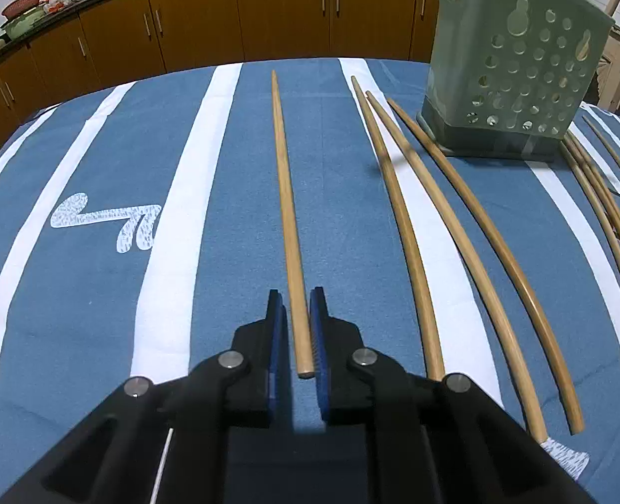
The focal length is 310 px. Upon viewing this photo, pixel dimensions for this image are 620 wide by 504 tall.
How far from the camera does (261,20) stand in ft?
3.213

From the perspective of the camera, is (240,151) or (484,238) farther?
(240,151)

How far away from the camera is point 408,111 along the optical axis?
0.728 feet

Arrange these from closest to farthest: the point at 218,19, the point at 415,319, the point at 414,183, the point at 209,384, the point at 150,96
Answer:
the point at 209,384 < the point at 415,319 < the point at 414,183 < the point at 150,96 < the point at 218,19

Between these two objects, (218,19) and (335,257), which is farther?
(218,19)

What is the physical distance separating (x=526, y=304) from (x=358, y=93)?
20.5 cm

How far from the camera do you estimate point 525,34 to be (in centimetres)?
10.9

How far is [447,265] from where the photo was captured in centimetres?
14.1

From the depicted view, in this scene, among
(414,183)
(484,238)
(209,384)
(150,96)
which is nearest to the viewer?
(209,384)

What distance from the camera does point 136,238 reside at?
149 millimetres

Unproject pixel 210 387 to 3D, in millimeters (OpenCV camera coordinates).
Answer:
(-24, 34, 68)

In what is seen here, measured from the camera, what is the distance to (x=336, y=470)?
3.61 inches

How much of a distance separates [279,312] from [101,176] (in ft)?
0.567

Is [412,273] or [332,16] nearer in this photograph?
[412,273]

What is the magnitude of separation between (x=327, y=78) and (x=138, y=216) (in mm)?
206

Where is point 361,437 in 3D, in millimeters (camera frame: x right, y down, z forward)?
(20, 70, 99)

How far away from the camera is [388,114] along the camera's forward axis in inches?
8.35

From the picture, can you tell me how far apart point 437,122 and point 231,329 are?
0.605ft

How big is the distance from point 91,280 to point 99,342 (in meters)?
0.038

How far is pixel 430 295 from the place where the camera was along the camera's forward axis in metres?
0.130

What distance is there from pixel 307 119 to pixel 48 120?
325 millimetres

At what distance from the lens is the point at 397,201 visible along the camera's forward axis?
160 mm

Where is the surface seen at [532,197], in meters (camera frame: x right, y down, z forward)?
(0.155, -0.034, 0.169)
